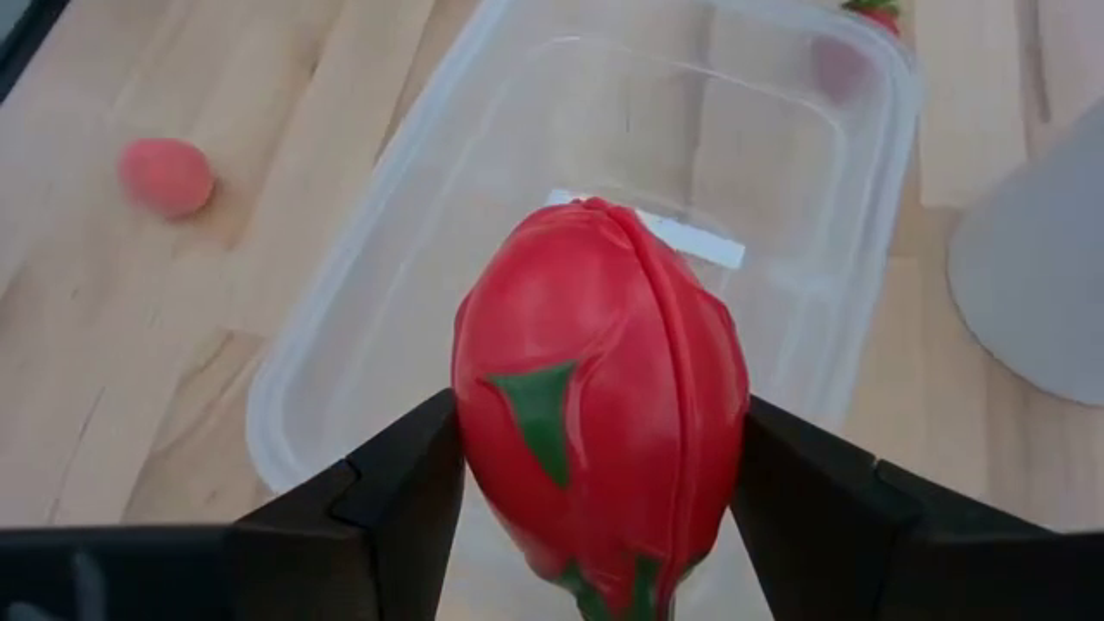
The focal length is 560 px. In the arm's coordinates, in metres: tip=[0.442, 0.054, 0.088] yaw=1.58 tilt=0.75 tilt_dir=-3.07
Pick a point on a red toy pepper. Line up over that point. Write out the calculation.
Red toy pepper: at (599, 371)
Spot straight below the gripper: (604, 410)
Offset right in the image ≈ -0.002 m
Offset up in the image ≈ -0.002 m
Image right, in the arm's axes = (cos(yaw), sin(yaw)) = (cos(1.58), sin(1.58)) = (-0.009, 1.000)
Image up, in the arm's axes = (-sin(yaw), cos(yaw)) = (-1.000, -0.009)
Move = offset right × image right + offset up × image up = -0.002 × (-0.009, 1.000) + (-0.002) × (-1.000, -0.009) = (0.002, -0.002) m
Goal = tip + move = (0.442, 0.054) + (0.002, -0.002) = (0.444, 0.052) m
Length of the move = √(0.002² + (-0.002)²) = 0.003 m
Lined up before the move (within 0.02 m)? 0.003 < 0.02, so yes
